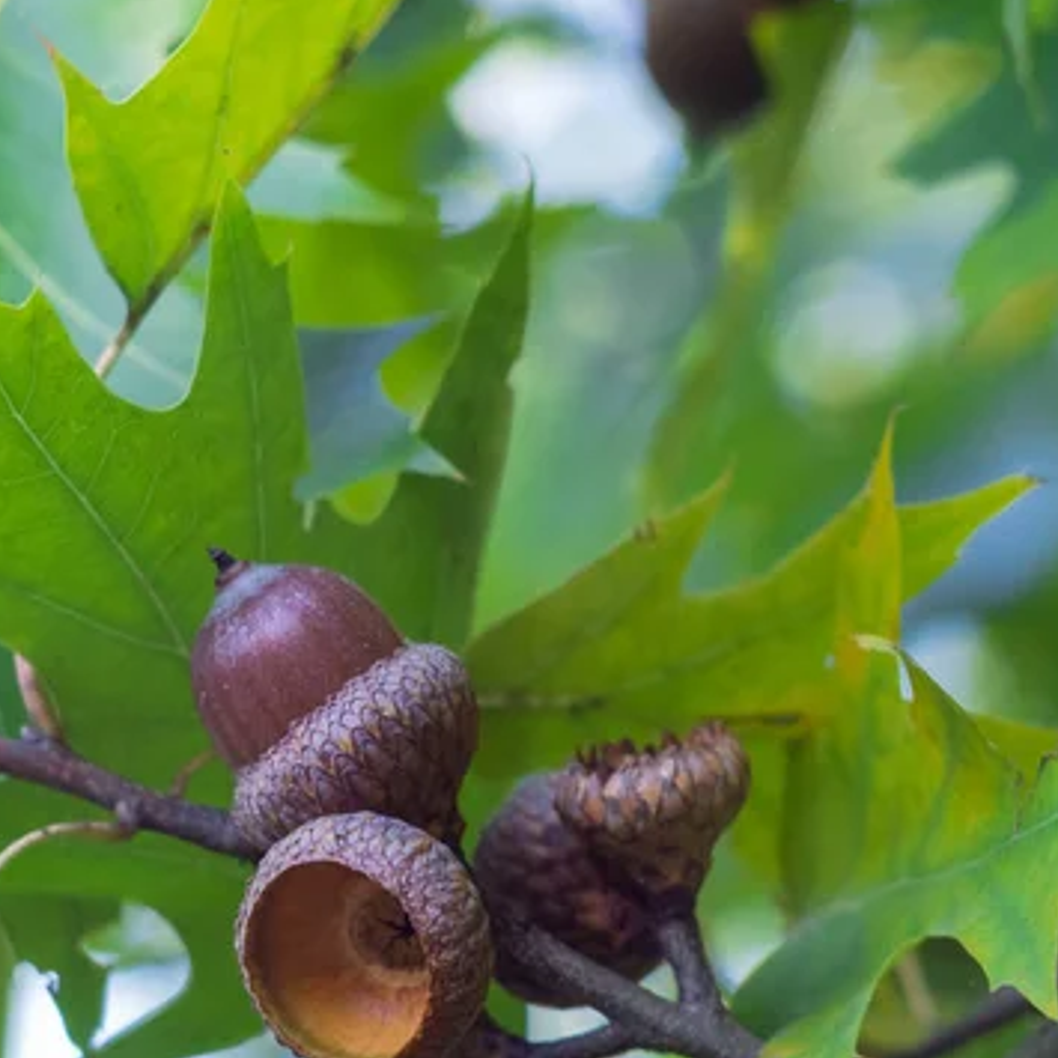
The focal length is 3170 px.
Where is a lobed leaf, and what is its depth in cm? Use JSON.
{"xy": [683, 639], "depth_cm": 25.9}
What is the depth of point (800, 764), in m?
0.258
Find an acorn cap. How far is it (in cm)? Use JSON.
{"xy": [365, 946], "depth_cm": 22.3}
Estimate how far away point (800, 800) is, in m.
0.259
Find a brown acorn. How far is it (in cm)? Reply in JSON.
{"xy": [329, 704], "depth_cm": 22.8}
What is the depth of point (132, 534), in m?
0.240
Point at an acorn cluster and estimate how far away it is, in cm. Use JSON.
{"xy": [409, 886], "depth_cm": 21.4}
